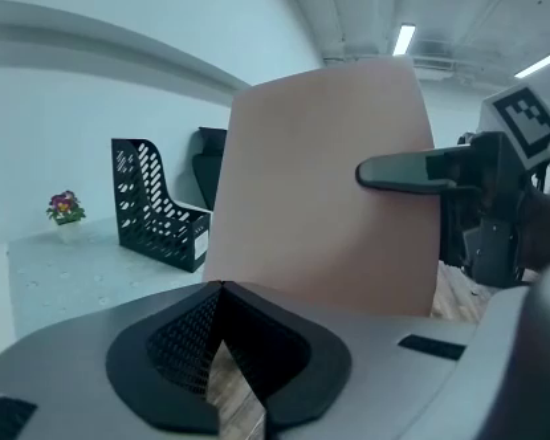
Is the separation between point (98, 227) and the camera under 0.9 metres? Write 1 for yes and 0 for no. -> 1
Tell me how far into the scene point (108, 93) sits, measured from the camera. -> approximately 0.493 metres
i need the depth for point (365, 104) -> approximately 0.182 metres
